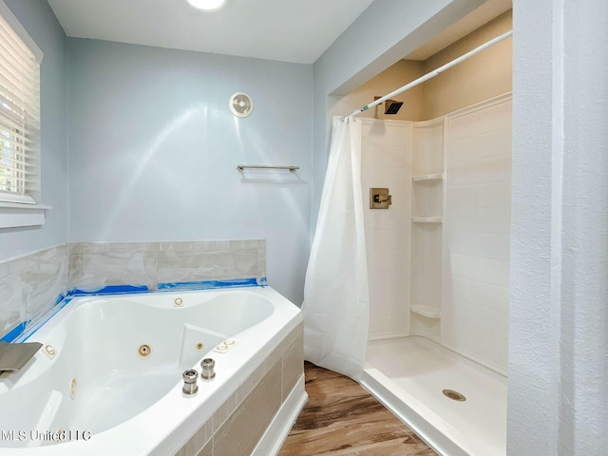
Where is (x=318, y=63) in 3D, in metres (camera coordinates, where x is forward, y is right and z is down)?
(2.53, 0.11, -1.27)

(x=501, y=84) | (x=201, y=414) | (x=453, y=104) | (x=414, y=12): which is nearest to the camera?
(x=201, y=414)

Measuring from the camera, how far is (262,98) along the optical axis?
252cm

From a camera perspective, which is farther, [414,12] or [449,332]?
[449,332]

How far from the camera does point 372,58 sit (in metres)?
1.83

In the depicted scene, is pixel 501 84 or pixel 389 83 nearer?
pixel 501 84

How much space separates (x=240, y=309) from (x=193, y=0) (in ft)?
6.07

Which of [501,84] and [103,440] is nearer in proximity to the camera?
[103,440]

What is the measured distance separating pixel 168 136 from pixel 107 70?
0.57m

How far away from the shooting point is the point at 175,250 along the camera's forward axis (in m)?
2.37

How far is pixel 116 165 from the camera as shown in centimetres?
226

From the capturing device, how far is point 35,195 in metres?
1.72

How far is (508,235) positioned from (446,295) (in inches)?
27.1

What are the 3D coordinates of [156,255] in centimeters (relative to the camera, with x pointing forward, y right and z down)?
(234, -106, 19)

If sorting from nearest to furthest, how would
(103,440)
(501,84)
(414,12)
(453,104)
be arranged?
(103,440)
(414,12)
(501,84)
(453,104)

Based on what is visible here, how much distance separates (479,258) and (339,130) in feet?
4.32

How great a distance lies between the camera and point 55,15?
6.36 ft

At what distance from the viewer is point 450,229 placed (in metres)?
2.49

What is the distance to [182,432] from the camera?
2.89 ft

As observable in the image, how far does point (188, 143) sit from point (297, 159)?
83cm

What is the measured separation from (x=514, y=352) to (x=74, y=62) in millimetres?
2860

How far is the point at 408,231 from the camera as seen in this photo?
9.08 feet

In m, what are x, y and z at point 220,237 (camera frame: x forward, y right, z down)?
(2.47, -0.63, 0.08)
